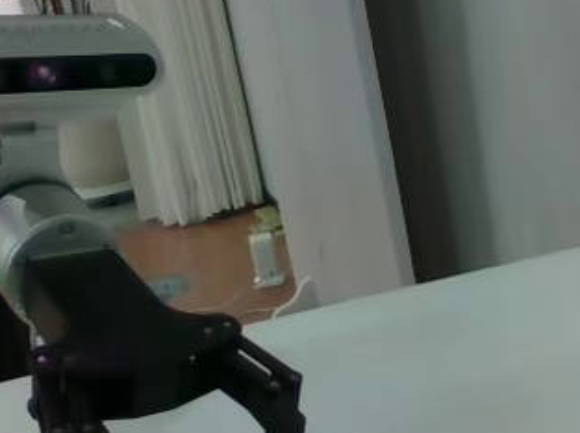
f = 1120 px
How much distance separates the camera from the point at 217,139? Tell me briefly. In camera coordinates, the point at 217,139 has a depth of 463.8 cm.
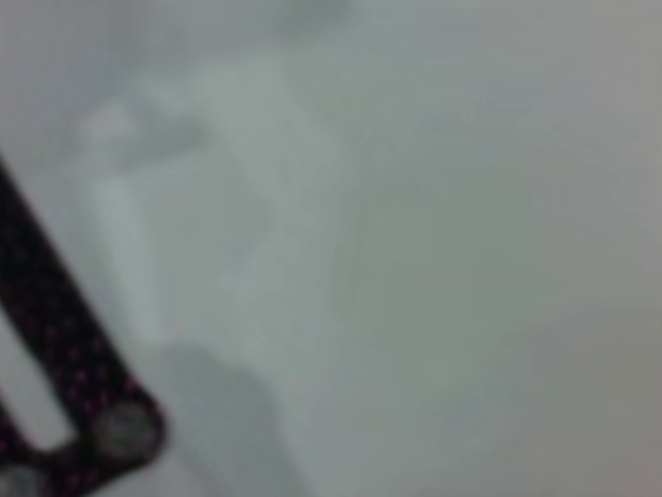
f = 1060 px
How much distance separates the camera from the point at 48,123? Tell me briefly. In camera coordinates, the point at 48,123 has a depth of 23.6 cm.
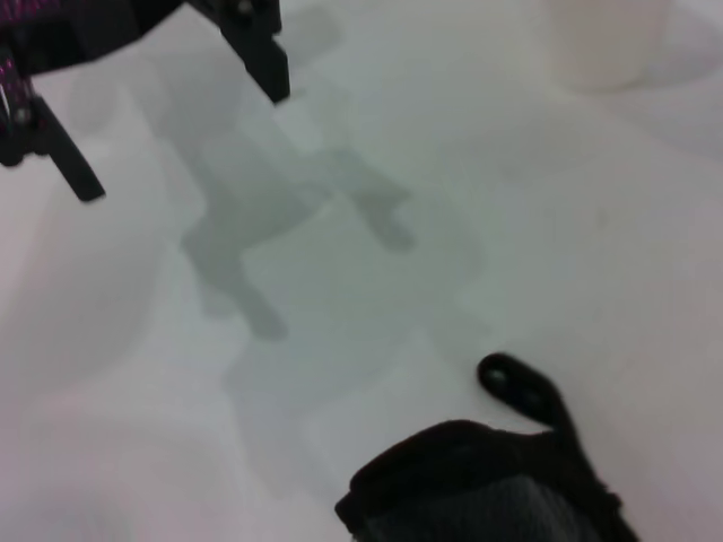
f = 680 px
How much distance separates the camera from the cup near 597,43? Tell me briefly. In camera coordinates, the cup near 597,43 has a depth of 34.6 cm.
